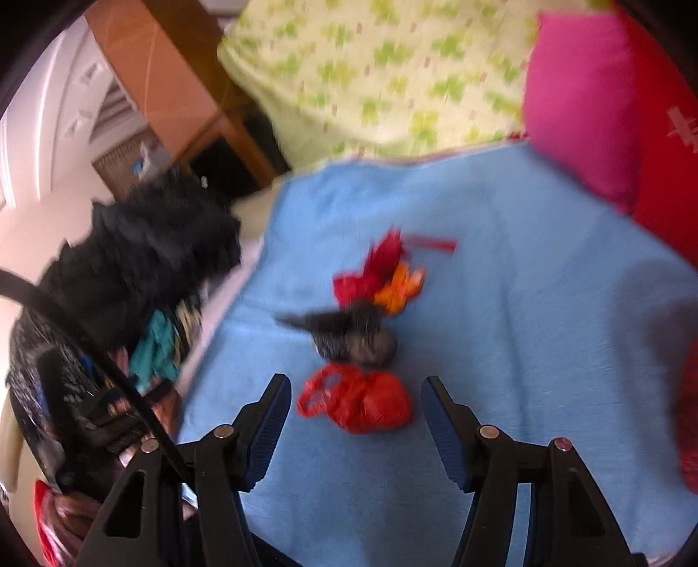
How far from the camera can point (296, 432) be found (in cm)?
26.3

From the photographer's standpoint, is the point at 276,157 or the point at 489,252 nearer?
the point at 489,252

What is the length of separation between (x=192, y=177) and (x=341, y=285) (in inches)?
38.86

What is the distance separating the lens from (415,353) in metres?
0.26

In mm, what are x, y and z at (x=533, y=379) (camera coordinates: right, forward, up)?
(149, 181, -60)

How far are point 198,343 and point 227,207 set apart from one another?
0.55 m

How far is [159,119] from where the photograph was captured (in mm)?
680

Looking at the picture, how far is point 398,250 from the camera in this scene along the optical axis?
0.33 m

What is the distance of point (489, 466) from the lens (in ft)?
0.19

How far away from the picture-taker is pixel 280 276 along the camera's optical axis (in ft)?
1.67

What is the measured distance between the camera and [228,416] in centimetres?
32.6

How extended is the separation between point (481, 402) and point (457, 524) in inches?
4.06

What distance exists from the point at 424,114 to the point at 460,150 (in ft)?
0.60

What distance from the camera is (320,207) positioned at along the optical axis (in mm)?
587

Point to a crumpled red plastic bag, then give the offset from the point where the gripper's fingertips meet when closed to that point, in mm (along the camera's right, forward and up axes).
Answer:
[358, 403], offset (3, 75, -40)

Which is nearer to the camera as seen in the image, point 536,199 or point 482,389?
point 482,389

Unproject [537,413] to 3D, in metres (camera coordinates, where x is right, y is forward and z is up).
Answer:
(0.144, 0.162, -0.083)
